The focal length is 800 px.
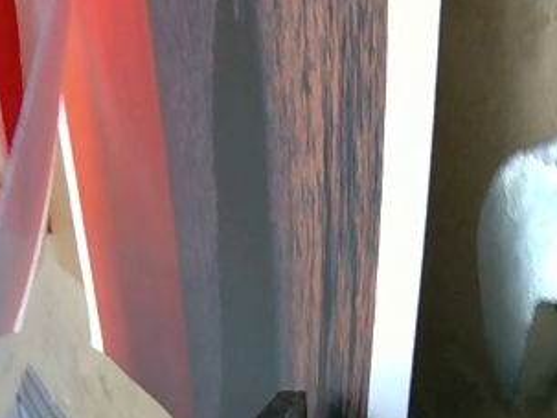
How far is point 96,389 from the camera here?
443mm

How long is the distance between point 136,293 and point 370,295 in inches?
7.32

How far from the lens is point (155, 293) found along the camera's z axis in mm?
285

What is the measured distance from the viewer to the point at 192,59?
21.2 centimetres

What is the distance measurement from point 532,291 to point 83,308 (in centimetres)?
35.2

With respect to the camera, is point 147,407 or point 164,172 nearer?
point 164,172

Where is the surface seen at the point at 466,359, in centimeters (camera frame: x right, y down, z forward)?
(3.2, 2.6, 13.4)

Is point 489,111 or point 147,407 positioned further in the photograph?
point 147,407

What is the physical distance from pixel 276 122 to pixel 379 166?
43mm

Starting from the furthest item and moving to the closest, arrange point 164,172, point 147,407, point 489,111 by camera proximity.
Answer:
point 147,407, point 164,172, point 489,111

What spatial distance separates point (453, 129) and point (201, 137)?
0.10 meters

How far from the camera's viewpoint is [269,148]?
0.571 feet

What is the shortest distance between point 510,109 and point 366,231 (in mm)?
34

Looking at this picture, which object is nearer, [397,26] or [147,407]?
[397,26]

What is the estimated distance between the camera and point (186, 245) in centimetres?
24.2

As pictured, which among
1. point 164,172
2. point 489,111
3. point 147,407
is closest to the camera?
point 489,111

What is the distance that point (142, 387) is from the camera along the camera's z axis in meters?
0.34

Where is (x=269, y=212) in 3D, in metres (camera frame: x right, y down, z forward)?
(-0.002, 0.001, 0.179)

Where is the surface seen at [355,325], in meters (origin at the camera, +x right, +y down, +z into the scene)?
(0.014, 0.021, 0.141)

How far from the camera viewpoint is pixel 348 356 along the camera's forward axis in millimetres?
145

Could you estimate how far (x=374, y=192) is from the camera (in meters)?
0.13

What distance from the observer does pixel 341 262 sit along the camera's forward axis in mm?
147

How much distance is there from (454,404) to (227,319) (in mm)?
92
